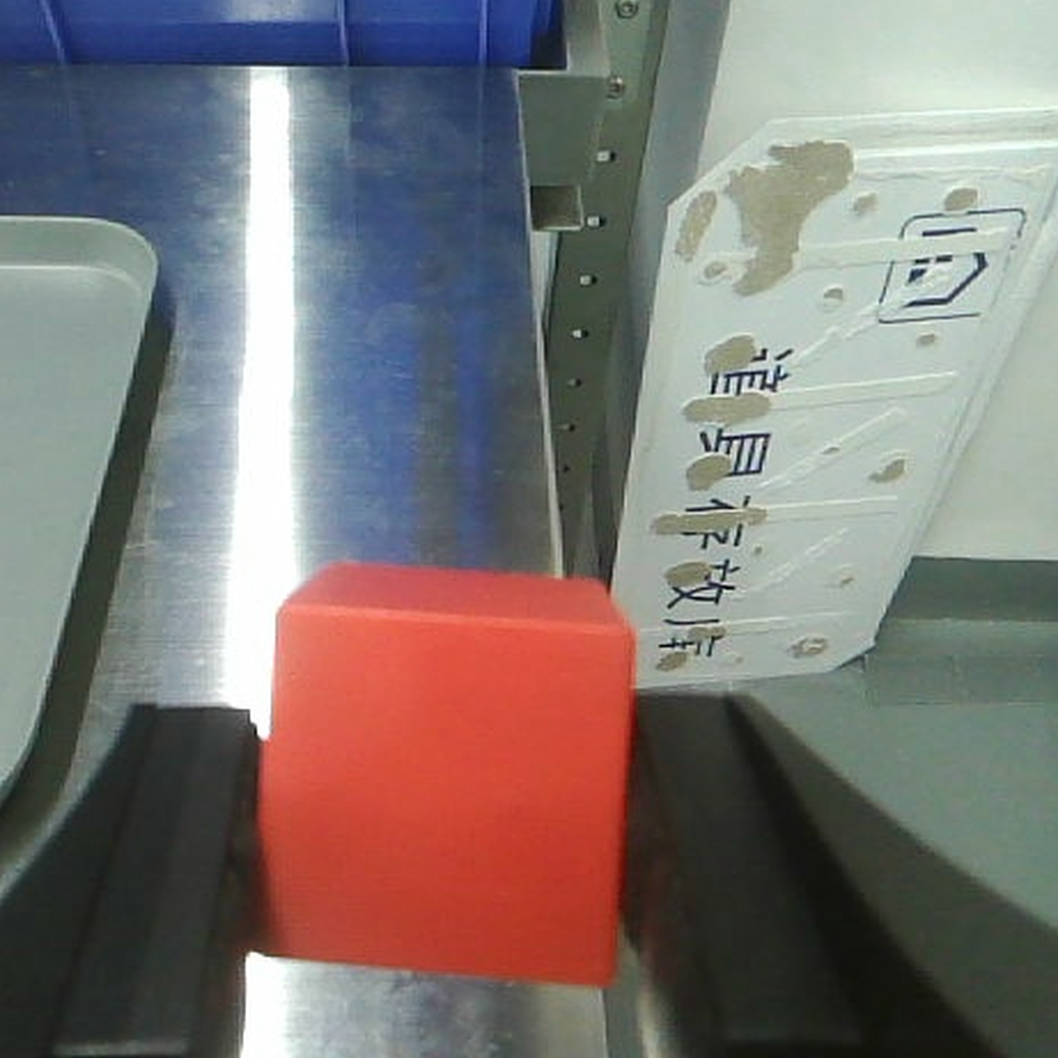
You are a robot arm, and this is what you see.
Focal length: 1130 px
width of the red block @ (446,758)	0.033 metres
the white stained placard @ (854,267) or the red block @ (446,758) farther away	the white stained placard
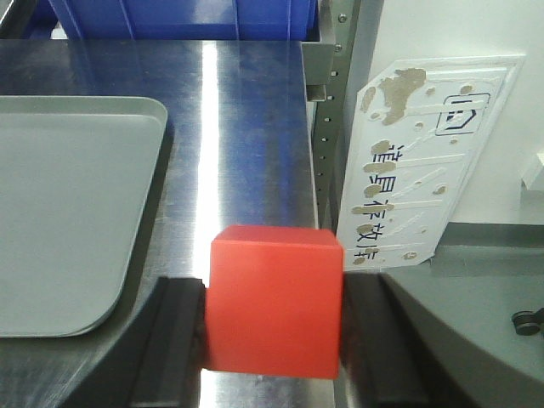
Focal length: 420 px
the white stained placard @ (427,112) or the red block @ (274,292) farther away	the white stained placard
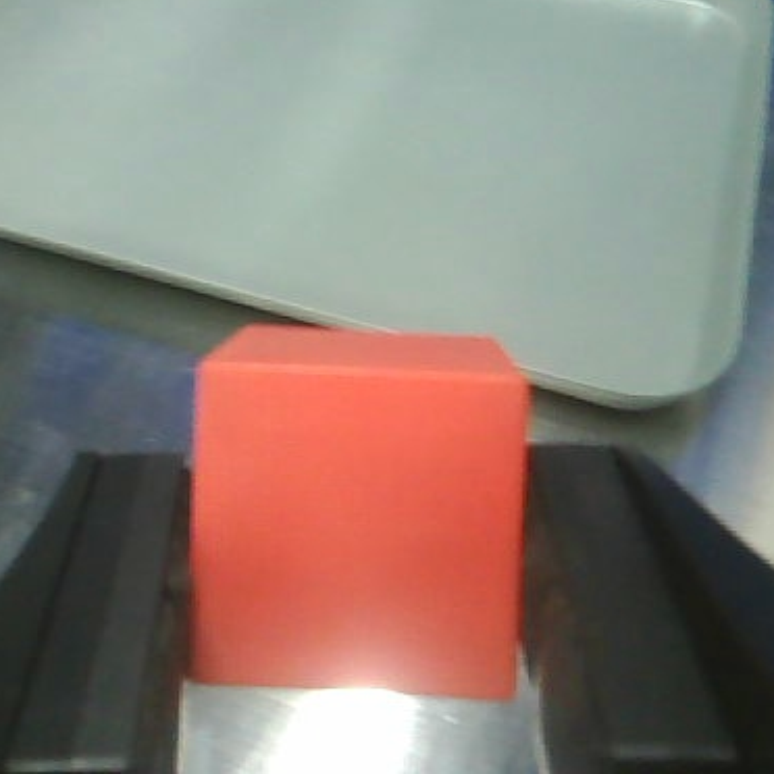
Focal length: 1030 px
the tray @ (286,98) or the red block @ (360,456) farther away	the tray
